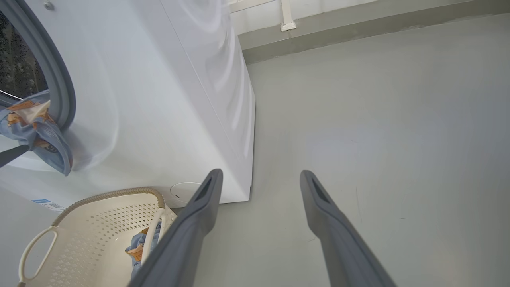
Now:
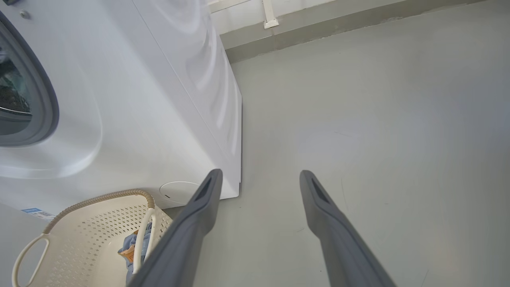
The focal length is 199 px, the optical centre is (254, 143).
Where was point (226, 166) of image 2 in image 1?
[238, 169]
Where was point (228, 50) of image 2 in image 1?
[244, 51]
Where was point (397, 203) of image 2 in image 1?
[417, 220]
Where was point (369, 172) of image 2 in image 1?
[387, 184]
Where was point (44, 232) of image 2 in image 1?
[53, 224]
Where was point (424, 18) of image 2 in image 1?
[448, 28]
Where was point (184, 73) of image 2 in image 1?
[204, 73]
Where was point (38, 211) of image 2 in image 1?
[48, 202]
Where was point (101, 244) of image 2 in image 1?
[108, 239]
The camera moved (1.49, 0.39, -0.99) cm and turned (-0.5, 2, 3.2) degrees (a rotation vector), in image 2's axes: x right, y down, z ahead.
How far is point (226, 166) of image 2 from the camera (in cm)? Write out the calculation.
Match in image 1: (238, 169)
Lens distortion: small
Without the rotation = (238, 169) rotated by (0.5, -2, -3.2) degrees = (232, 168)
Shift in x = 232 − 226 = 6 px, too small to triangulate
Estimated depth ≈ 39.7 cm
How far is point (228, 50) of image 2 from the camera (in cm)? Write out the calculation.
Match in image 1: (244, 51)
Lens distortion: small
Without the rotation = (244, 51) rotated by (0.5, -2, -3.2) degrees = (232, 50)
Shift in x = 232 − 228 = 4 px, too small to triangulate
Estimated depth ≈ 84.5 cm
